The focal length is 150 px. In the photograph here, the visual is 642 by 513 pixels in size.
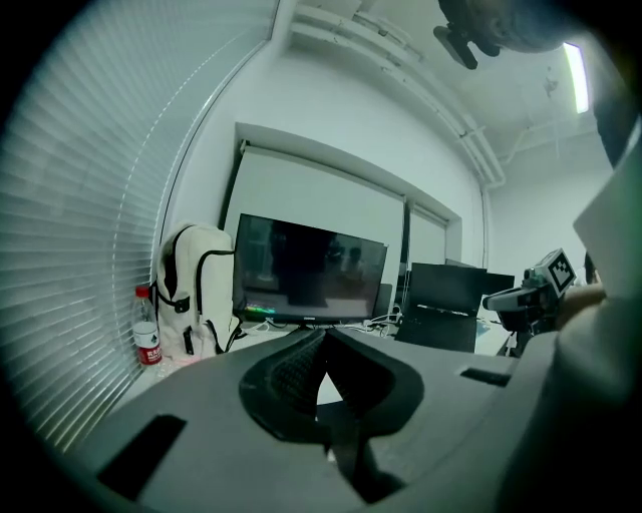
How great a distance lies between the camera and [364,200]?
41.86 inches

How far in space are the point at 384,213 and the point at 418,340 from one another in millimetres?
906

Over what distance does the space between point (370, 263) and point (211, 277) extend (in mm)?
590

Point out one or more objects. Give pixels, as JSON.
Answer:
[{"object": "ceiling light strip", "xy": [573, 62]}]

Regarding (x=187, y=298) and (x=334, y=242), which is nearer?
(x=187, y=298)

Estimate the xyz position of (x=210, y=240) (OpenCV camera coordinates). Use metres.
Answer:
(-0.320, -0.040, 0.373)

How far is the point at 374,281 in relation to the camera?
2.182 feet

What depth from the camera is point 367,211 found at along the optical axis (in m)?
1.071

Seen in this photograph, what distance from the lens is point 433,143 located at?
1.242 m

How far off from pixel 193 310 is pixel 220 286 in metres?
0.103

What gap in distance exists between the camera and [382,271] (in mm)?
674

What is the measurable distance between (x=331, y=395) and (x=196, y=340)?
1.278 ft

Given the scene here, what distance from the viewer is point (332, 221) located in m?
0.979

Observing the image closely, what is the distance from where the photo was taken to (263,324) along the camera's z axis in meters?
0.561

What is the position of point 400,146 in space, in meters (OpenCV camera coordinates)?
(0.653, -0.909, 1.029)

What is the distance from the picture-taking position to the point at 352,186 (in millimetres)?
1030

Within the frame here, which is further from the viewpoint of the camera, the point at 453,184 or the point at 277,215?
the point at 453,184
